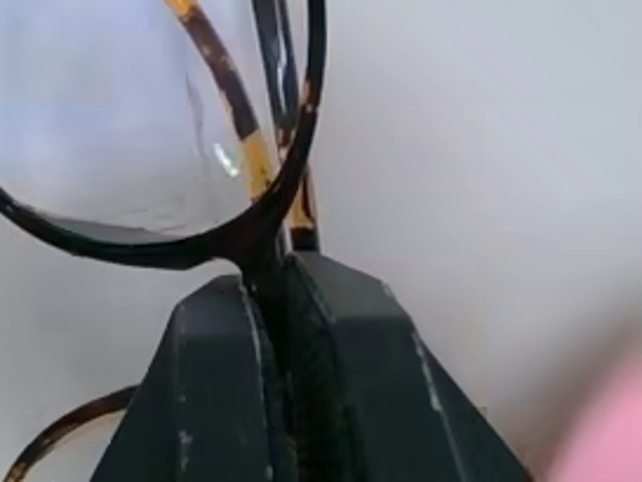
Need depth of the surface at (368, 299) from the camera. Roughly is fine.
8 centimeters.
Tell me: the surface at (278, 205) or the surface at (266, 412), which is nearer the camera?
The surface at (266, 412).
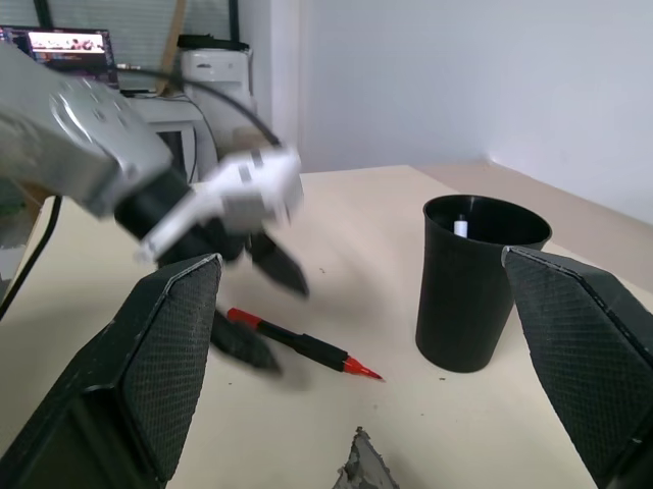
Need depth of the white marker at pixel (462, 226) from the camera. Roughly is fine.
31 centimeters.
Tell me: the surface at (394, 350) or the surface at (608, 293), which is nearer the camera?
The surface at (608, 293).
